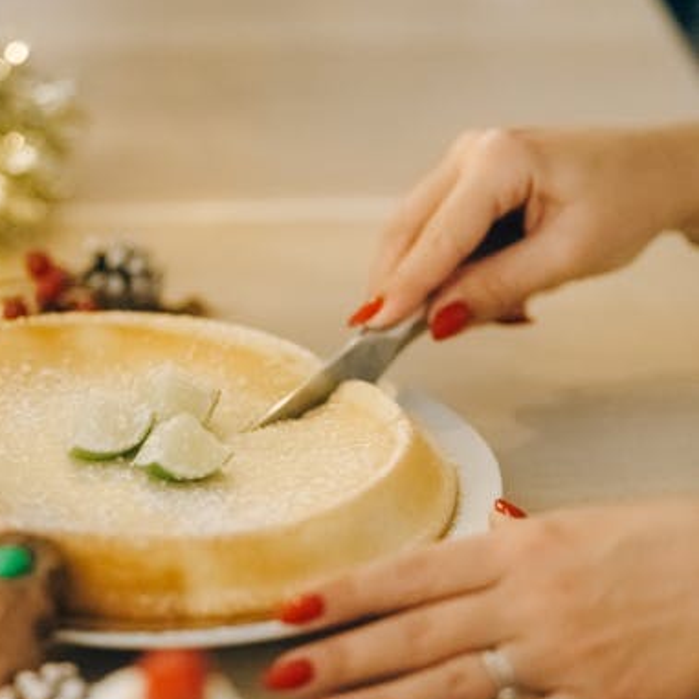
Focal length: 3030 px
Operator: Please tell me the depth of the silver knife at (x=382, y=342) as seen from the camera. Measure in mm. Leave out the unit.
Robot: 1153
